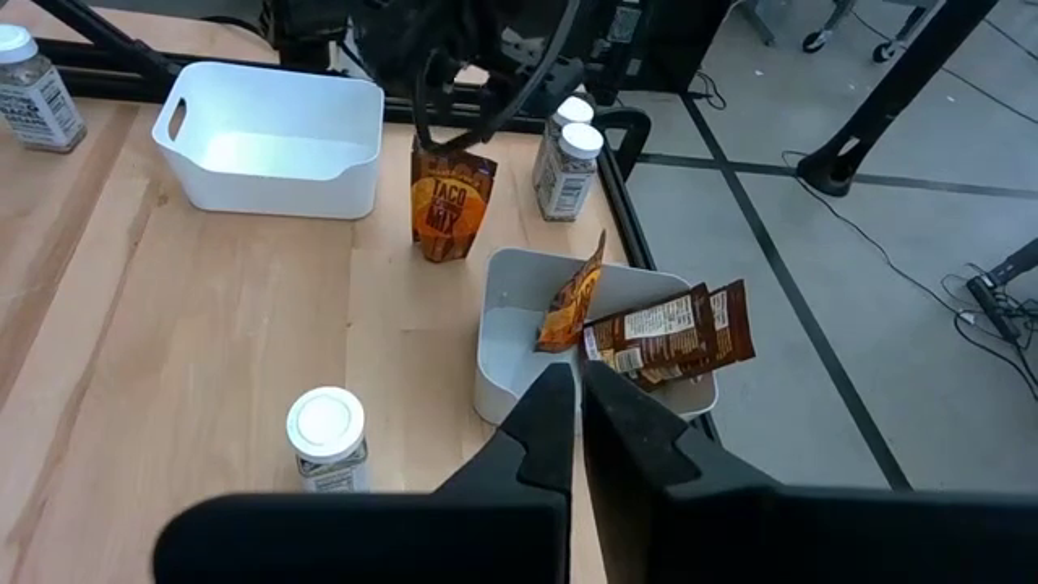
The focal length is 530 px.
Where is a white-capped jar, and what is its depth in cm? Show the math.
Position in the image: (326, 414)
Edge pixels: (291, 441), (364, 437)
Size in pixels = √((364 - 291)² + (441 - 437)²) = 73 px
Actual size ≈ 4.0 cm
Depth = focal length × actual size / size in pixels = 530 × 4.0 / 73 = 29.0 cm
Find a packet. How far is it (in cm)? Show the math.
Position in the image: (451, 177)
Edge pixels: (410, 196), (482, 215)
Size in pixels = √((482 - 410)² + (215 - 196)²) = 74 px
Actual size ≈ 7.1 cm
Depth = focal length × actual size / size in pixels = 530 × 7.1 / 74 = 50.9 cm
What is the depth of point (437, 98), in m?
0.344
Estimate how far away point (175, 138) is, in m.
0.491
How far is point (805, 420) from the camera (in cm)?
153.2
